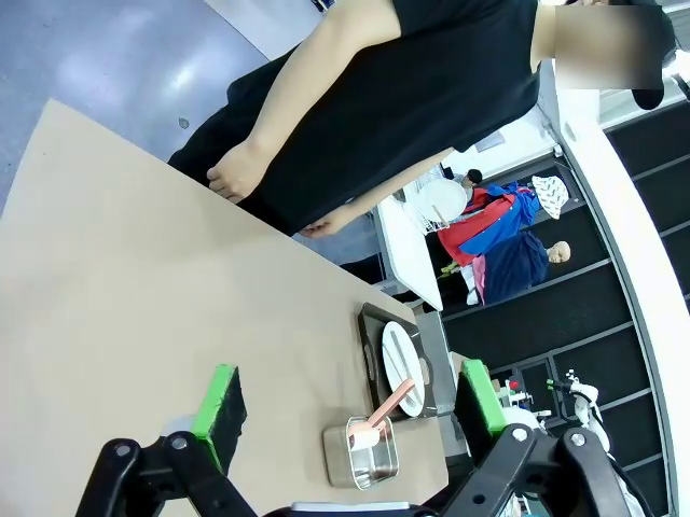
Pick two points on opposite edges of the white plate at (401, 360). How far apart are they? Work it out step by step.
Actual size ≈ 25.2 cm
Edge pixels: (391, 322), (415, 416)
Size in the image = sqrt((415 - 391)^2 + (416 - 322)^2) = 97 px
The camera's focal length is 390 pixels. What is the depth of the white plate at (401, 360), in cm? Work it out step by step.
Depth = focal length * actual size / size in the image = 390 * 25.2 / 97 = 101.3 cm
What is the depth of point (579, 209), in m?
4.125
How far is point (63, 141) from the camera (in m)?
0.357
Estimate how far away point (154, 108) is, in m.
1.735
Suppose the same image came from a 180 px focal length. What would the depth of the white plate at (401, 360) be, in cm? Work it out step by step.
Depth = focal length * actual size / size in the image = 180 * 25.2 / 97 = 46.8 cm
